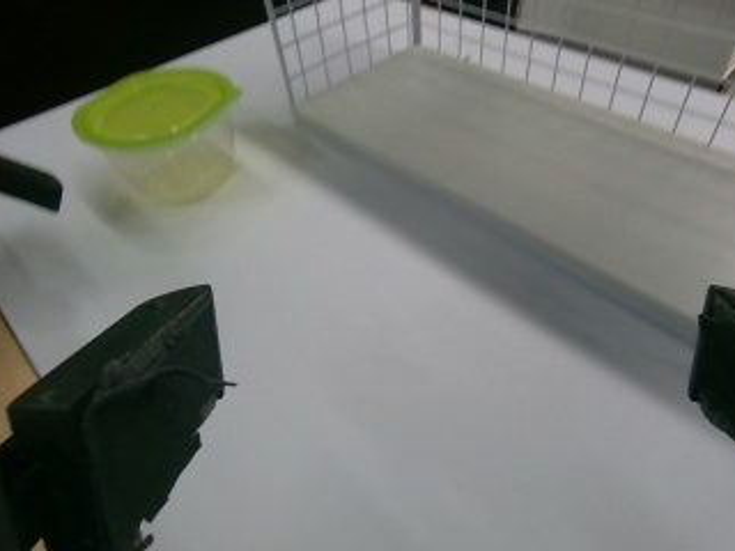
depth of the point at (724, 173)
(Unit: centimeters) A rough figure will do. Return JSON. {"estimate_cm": 31}
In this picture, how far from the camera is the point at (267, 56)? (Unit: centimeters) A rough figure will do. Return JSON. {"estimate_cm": 52}
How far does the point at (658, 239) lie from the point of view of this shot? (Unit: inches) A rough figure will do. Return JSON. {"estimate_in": 11}
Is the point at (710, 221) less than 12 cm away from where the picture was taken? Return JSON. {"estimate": false}
